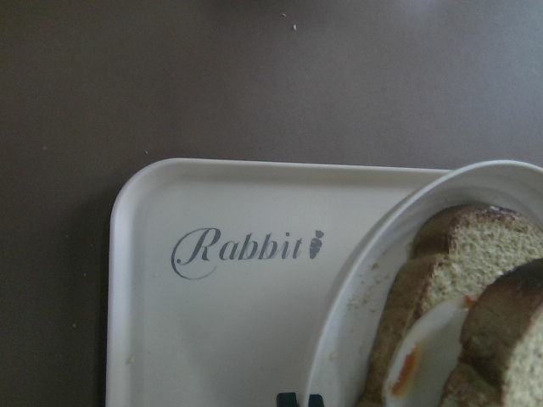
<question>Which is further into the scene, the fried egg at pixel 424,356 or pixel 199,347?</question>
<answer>pixel 199,347</answer>
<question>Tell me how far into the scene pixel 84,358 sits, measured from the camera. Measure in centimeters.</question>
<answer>19.9</answer>
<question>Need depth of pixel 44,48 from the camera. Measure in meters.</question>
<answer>0.214</answer>
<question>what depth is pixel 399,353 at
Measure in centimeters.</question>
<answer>15.9</answer>
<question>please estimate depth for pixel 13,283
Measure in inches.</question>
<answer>7.7</answer>
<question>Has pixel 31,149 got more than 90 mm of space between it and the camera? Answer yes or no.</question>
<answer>yes</answer>
